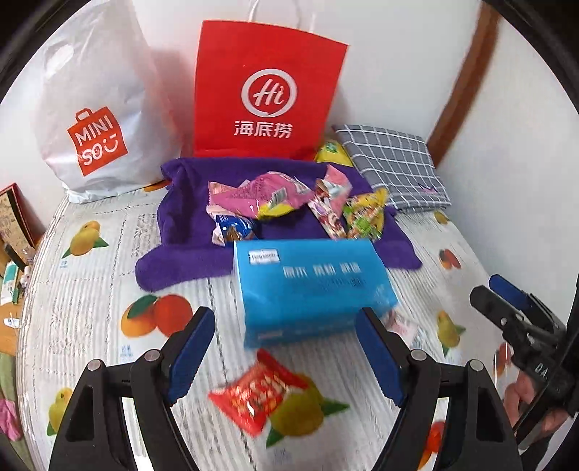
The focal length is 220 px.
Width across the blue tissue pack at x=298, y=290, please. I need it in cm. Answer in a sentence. To grasp the blue tissue pack at x=298, y=290, the gripper must open about 10 centimeters.
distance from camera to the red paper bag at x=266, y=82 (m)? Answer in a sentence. From the viewpoint of this photo, the red paper bag at x=266, y=82 is 0.26 meters away.
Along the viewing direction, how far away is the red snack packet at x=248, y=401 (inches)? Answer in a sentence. The red snack packet at x=248, y=401 has a depth from the camera of 6 inches.
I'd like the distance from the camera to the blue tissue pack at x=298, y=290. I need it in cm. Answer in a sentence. Looking through the camera, the blue tissue pack at x=298, y=290 is about 18 centimeters away.
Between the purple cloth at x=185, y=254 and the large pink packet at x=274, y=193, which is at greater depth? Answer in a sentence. Of the purple cloth at x=185, y=254 and the large pink packet at x=274, y=193, the one farther from the camera is the large pink packet.
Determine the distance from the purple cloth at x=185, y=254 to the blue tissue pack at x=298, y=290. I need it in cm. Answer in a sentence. The distance of the purple cloth at x=185, y=254 from the blue tissue pack at x=298, y=290 is about 12 centimeters.
